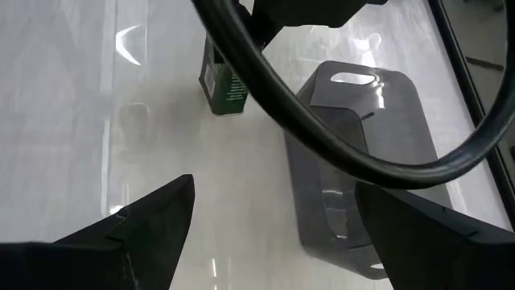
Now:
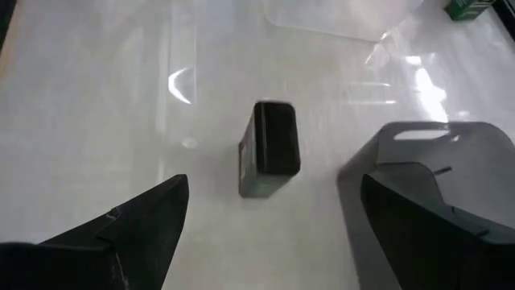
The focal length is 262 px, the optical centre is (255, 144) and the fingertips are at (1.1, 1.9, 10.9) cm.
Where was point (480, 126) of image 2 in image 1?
[399, 76]
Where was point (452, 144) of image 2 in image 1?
[377, 91]
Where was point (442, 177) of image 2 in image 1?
[367, 122]
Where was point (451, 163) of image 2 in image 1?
[375, 108]
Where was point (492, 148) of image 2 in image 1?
[406, 97]
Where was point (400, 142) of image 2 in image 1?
[334, 84]
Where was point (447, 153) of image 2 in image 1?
[372, 99]
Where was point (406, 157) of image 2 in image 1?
[339, 102]
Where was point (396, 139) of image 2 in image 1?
[331, 81]
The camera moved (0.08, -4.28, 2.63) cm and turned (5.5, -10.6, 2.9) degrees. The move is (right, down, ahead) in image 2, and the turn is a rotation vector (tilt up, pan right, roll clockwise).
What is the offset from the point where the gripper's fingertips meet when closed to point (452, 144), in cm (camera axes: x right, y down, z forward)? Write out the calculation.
In image 1: (377, 91)
Lens distortion: small
With the camera's turn undone = (377, 91) rotated by (-5.5, 10.6, -2.9) degrees = (437, 104)
Shift in y = 104 − 144 = -40 px
Pixels from centre = 104 − 144 = -40 px
Depth = (focal length × move down − pixels from centre × move ahead) / shift = (262 × (-4.28) − (-40) × 2.63) / (-40) = (-1121.36 − (-105.2)) / (-40) = -1016.16 / (-40) = 25.4 cm
Right of the camera ≈ 19.4 cm
Down from the camera ≈ 0.0 cm
From the fingertips = (right, down, depth) − fingertips = (19.4, 0.0, 25.4) − (1.1, 1.9, 10.9) = (18.3, -1.9, 14.5) cm
Would the fingertips close on that exact spot? no
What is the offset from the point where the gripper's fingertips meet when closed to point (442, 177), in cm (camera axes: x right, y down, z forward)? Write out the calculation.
In image 1: (367, 122)
Lens distortion: small
With the camera's turn undone = (367, 122) rotated by (-5.5, 10.6, -2.9) degrees = (429, 139)
Shift in y = 139 − 177 = -38 px
Pixels from centre = 139 − 144 = -5 px
Depth = (focal length × move down − pixels from centre × move ahead) / shift = (262 × (-4.28) − (-5) × 2.63) / (-38) = (-1121.36 − (-13.15)) / (-38) = -1108.21 / (-38) = 29.2 cm
Right of the camera ≈ 21.2 cm
Down from the camera ≈ 3.7 cm
From the fingertips = (right, down, depth) − fingertips = (21.2, 3.7, 29.2) − (1.1, 1.9, 10.9) = (20.1, 1.8, 18.3) cm
Would the fingertips close on that exact spot? no
